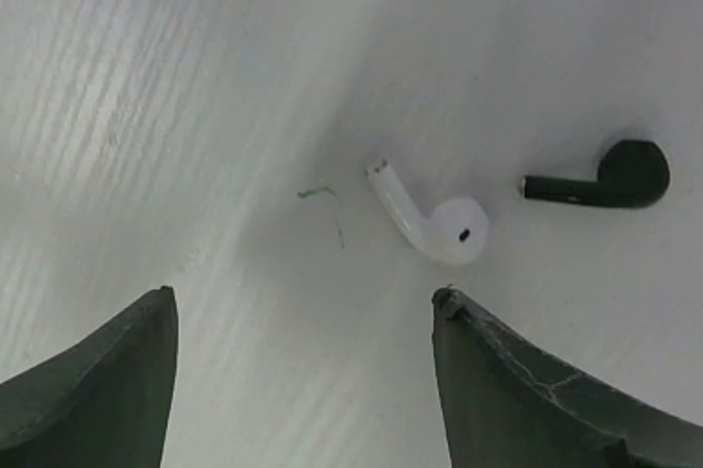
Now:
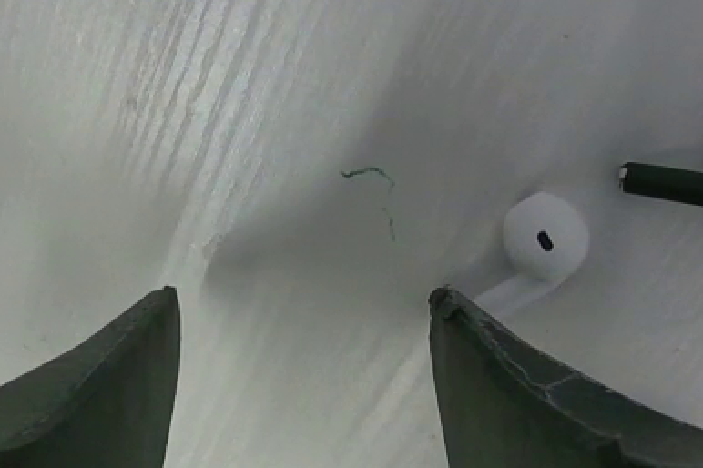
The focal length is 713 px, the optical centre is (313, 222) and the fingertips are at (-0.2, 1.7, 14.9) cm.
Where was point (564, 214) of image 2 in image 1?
[475, 213]
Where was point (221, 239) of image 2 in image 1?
[194, 254]
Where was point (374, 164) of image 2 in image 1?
[324, 185]
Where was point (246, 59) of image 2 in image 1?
[215, 100]
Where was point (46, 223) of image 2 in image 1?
[31, 249]
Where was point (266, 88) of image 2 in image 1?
[232, 125]
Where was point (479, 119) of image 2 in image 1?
[409, 144]
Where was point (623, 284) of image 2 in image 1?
[525, 270]
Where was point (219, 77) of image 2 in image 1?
[191, 116]
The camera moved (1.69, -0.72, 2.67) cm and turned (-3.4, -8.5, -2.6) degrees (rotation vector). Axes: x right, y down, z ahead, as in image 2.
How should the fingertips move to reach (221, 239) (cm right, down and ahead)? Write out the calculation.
Match in image 1: (194, 254)
Lens distortion: small
With the camera's turn undone = (194, 254) rotated by (3.4, 8.5, 2.6) degrees = (301, 208)
Shift in x = 301 - 221 = 80 px
Pixels from centre = 301 - 313 = -12 px
Depth = (focal length · move right - pixels from centre · move ahead) / shift = (713 · 1.69 - (-12) · 2.67) / 80 = (1204.97 - (-32.04)) / 80 = 1237.01 / 80 = 15.5 cm
Right of the camera = (x - centre x) · depth / focal length = (221 - 313) · 15.5 / 713 = -2.0 cm
Down from the camera = (y - centre y) · depth / focal length = (239 - 222) · 15.5 / 713 = 0.4 cm
From the fingertips = (right, down, depth) - fingertips = (-2.0, 0.4, 15.5) - (-0.2, 1.7, 14.9) = (-1.8, -1.3, 0.6) cm
Between the fingers? maybe
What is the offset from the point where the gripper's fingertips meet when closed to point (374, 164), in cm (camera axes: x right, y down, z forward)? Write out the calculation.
Match in image 1: (324, 185)
Lens distortion: small
With the camera's turn undone = (324, 185) rotated by (3.4, 8.5, 2.6) degrees = (434, 145)
Shift in x = 434 - 374 = 60 px
Pixels from centre = 434 - 313 = 121 px
Depth = (focal length · move right - pixels from centre · move ahead) / shift = (713 · 1.69 - 121 · 2.67) / 60 = (1204.97 - 323.07) / 60 = 881.9 / 60 = 14.7 cm
Right of the camera = (x - centre x) · depth / focal length = (374 - 313) · 14.7 / 713 = 1.3 cm
Down from the camera = (y - centre y) · depth / focal length = (164 - 222) · 14.7 / 713 = -1.2 cm
From the fingertips = (right, down, depth) - fingertips = (1.3, -1.2, 14.7) - (-0.2, 1.7, 14.9) = (1.5, -2.9, -0.2) cm
Between the fingers? no
